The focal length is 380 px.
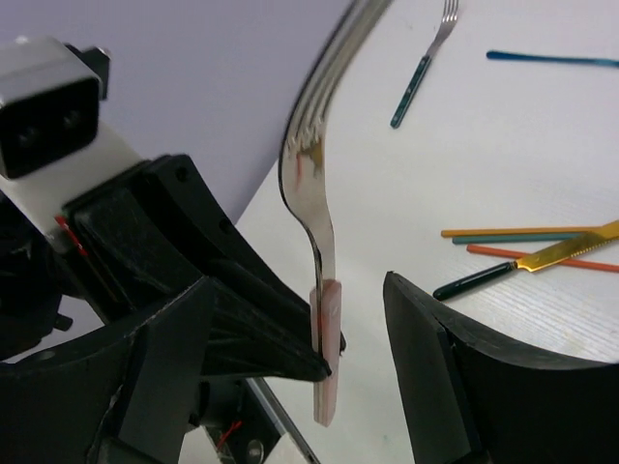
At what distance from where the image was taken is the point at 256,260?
0.621ft

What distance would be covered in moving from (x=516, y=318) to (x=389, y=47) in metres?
0.48

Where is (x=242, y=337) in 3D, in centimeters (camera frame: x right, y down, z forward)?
(-3.1, 4.7, 17.4)

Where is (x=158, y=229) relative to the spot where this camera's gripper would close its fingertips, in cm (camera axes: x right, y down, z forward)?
(-6.2, -2.2, 1.8)

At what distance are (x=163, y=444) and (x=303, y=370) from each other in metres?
0.08

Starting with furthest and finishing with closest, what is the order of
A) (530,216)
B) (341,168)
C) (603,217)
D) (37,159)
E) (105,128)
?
(341,168) > (530,216) > (603,217) > (105,128) > (37,159)

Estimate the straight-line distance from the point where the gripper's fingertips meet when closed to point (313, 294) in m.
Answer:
0.007

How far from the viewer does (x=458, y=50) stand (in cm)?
51.4

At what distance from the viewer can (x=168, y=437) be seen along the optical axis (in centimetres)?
10.4

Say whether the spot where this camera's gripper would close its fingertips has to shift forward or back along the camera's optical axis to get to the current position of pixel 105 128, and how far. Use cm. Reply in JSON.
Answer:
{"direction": "forward", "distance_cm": 2.8}

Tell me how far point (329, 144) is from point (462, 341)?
1.876ft

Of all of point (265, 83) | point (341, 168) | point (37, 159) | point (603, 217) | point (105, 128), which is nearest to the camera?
point (37, 159)

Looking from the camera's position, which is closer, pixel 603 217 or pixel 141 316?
pixel 141 316

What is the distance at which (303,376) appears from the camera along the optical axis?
6.79 inches

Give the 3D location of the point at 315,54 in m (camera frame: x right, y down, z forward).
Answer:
(0.008, -0.339, 0.714)

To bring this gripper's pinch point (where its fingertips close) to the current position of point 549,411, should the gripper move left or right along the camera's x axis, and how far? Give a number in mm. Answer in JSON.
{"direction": "right", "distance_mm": 37}

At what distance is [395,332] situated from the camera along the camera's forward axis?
0.442ft

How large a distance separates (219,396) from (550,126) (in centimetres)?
48.9

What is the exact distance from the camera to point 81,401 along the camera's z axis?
0.217 ft

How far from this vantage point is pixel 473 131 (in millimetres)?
446

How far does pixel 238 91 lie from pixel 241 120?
0.05 m

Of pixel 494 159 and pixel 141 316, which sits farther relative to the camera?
pixel 494 159

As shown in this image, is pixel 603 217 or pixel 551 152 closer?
pixel 603 217

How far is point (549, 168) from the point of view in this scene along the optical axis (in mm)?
369

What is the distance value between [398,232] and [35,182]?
1.237ft

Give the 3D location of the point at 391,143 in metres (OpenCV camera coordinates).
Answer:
(0.111, -0.127, 0.530)

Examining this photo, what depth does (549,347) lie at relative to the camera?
12.28 inches
